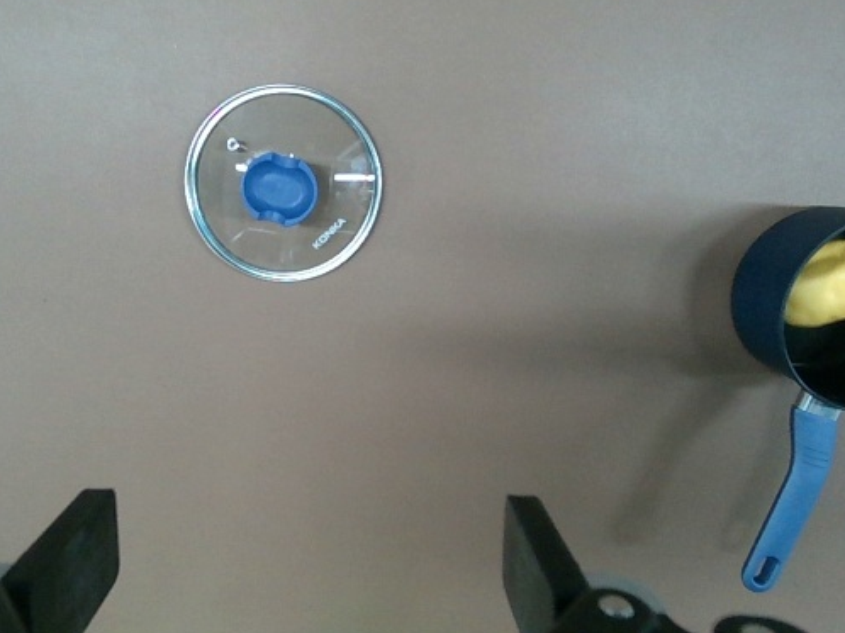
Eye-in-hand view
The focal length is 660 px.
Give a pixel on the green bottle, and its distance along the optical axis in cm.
Not visible.
